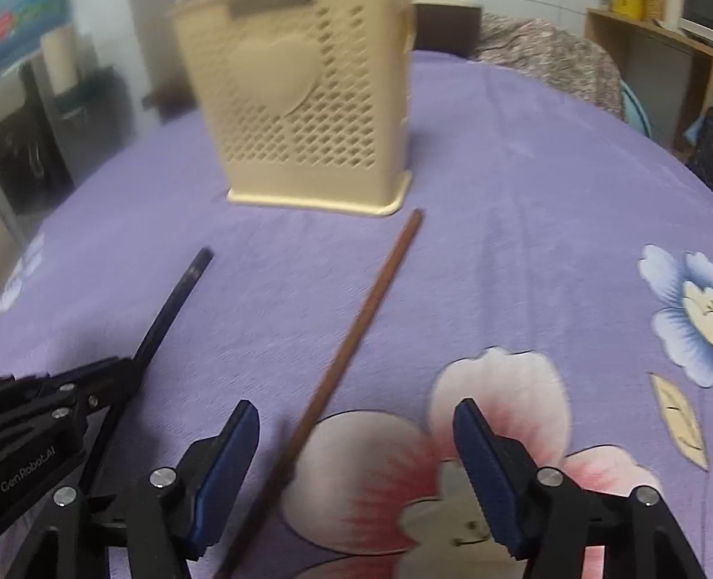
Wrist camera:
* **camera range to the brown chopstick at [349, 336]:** 17.0 cm.
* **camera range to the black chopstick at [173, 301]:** 19.6 cm.
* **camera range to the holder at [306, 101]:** 18.7 cm.
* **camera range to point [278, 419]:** 14.6 cm.
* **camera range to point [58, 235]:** 27.3 cm.
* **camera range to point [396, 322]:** 17.7 cm.
